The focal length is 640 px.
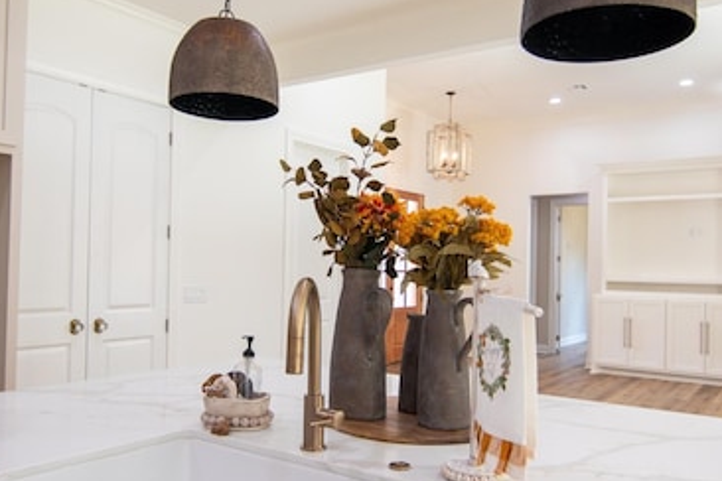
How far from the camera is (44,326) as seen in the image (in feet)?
11.1

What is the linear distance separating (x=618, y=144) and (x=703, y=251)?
5.04ft

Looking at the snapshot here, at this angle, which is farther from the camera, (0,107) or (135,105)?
(135,105)

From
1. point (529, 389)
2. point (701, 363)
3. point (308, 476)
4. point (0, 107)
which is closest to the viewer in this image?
point (529, 389)

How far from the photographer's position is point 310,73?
4397mm

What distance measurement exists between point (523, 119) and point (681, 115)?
1798 millimetres

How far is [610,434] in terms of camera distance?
150 cm

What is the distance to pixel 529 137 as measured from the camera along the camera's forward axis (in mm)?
8216

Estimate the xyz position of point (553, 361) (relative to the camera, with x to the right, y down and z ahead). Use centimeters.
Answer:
(243, 154, 809)

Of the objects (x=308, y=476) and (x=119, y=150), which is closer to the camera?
(x=308, y=476)

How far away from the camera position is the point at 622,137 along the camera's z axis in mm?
7590

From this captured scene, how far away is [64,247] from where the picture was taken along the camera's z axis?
3479 millimetres

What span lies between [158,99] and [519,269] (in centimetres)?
541

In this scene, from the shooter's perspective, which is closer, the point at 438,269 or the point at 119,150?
the point at 438,269

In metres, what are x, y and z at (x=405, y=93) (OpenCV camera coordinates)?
(0.48, -1.59, 7.00)

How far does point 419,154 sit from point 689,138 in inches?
119

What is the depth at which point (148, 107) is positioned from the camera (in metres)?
3.93

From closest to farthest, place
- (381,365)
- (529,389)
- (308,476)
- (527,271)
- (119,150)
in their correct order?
1. (529,389)
2. (308,476)
3. (381,365)
4. (119,150)
5. (527,271)

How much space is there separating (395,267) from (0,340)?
2067mm

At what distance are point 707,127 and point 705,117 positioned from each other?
111 millimetres

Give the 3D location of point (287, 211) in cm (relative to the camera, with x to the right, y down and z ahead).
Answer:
(-56, -21, 488)

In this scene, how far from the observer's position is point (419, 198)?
25.7 ft

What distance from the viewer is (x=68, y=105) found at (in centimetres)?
351
